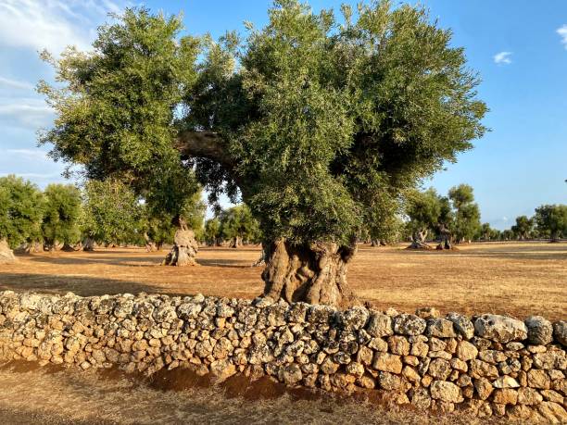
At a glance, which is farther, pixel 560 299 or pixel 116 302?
pixel 560 299

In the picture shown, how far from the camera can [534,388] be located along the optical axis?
22.2 ft

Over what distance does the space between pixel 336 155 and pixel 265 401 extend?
7.04 meters

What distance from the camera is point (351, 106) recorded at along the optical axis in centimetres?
1037

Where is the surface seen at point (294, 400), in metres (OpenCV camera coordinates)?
(0.21, 3.77, 7.62)

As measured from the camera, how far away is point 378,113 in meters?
10.6

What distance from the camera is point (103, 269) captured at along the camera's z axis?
3588 cm

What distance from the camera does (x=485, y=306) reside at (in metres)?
15.7

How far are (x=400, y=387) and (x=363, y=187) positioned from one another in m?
6.17

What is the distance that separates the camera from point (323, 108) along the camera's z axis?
970 cm

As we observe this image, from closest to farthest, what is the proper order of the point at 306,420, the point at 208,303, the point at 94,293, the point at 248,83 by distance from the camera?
the point at 306,420 → the point at 208,303 → the point at 248,83 → the point at 94,293

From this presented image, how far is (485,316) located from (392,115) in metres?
5.83

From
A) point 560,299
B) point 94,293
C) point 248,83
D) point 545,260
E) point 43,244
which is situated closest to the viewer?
point 248,83

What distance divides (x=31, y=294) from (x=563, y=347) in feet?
43.0

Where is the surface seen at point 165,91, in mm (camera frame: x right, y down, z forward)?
(-3767, -3870, 12109)

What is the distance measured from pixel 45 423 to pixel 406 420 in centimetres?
657

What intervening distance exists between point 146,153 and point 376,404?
919 centimetres

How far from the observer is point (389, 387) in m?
7.38

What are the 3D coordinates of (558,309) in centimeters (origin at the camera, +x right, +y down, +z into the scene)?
(1048, 371, 1448)

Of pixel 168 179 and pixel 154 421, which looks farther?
pixel 168 179

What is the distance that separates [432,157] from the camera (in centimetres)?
1142

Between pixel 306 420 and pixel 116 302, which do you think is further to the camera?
pixel 116 302

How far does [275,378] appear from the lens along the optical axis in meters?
8.26
